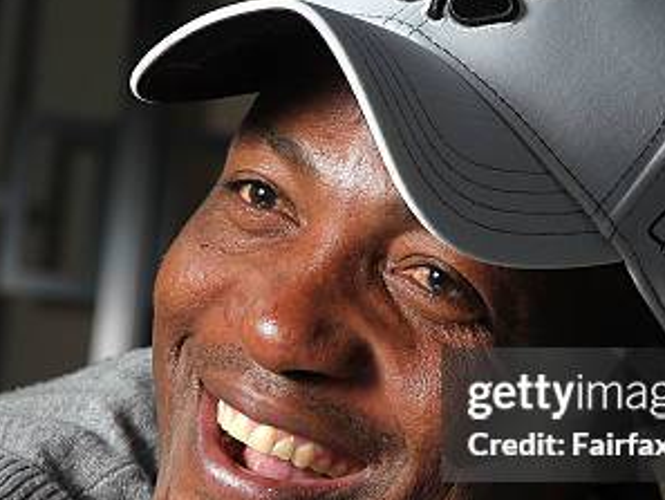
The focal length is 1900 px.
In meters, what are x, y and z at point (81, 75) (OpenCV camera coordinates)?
(-0.36, -0.25, 2.73)

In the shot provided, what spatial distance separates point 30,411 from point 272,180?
234 mm

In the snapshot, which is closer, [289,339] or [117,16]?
[289,339]

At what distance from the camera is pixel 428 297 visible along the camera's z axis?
98 cm

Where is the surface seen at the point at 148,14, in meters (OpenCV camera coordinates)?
(-0.25, -0.33, 2.64)

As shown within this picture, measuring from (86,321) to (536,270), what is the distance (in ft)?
5.80

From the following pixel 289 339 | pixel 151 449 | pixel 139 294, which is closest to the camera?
pixel 289 339

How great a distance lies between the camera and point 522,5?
1021mm

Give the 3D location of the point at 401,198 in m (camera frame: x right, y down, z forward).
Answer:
(0.04, -0.03, 0.96)

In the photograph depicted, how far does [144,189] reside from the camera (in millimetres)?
2649

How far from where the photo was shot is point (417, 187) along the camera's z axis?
0.92 meters

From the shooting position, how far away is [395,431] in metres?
0.98

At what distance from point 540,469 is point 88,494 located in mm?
256

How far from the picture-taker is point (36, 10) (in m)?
2.72

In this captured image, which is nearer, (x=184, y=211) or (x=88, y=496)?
(x=88, y=496)

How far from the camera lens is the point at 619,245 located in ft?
3.28

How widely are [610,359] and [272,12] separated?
28 cm

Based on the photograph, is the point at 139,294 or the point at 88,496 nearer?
the point at 88,496

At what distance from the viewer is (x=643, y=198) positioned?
1004 mm

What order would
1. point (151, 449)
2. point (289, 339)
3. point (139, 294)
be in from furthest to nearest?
point (139, 294)
point (151, 449)
point (289, 339)

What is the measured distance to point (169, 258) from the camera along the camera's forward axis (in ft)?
3.47

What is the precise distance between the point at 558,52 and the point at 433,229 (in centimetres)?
15

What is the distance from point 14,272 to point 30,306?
68 millimetres
